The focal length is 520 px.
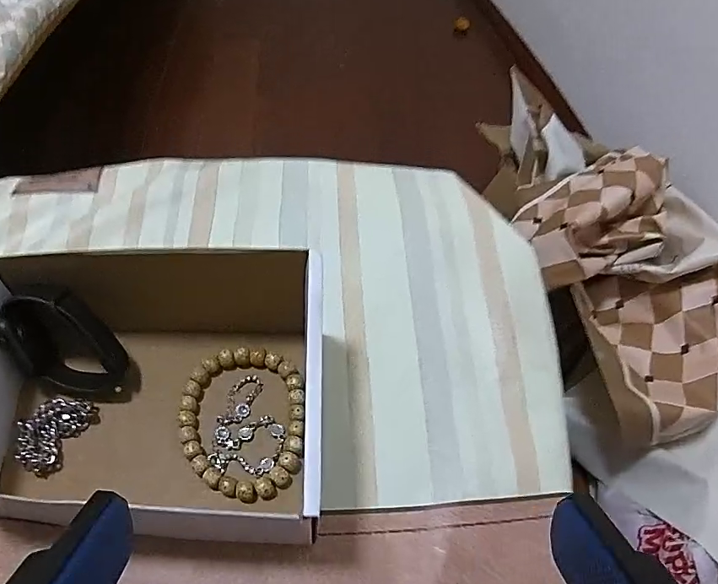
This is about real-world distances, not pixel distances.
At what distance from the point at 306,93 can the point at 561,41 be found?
2.161ft

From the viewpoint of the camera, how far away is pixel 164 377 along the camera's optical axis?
266mm

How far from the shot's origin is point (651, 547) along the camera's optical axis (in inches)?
19.71

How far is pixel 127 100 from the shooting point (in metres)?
1.16

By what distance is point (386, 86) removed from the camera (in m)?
1.25

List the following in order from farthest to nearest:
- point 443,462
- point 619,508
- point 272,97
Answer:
1. point 272,97
2. point 619,508
3. point 443,462

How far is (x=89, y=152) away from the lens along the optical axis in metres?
1.04

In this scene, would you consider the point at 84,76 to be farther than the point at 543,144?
Yes

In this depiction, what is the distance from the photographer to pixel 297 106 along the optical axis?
117.1cm

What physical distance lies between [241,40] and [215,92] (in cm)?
29.1

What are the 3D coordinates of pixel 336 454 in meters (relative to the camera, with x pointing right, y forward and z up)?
(-0.011, 0.252, -0.081)

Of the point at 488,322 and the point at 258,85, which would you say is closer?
the point at 488,322

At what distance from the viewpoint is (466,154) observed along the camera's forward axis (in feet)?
3.68

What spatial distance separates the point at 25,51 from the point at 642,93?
3.529 ft

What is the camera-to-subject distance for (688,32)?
0.69 m

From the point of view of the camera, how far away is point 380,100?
1214 millimetres

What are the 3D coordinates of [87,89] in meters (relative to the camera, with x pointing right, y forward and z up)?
(-0.718, 1.191, 0.564)

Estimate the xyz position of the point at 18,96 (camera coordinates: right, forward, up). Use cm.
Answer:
(-94.9, 117.0, 58.5)

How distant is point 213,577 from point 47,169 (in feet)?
3.59

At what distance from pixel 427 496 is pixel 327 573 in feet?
0.20

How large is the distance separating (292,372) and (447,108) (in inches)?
43.49

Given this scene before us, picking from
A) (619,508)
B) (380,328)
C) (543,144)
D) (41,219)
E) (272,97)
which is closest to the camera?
(380,328)

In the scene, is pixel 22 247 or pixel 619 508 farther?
pixel 619 508
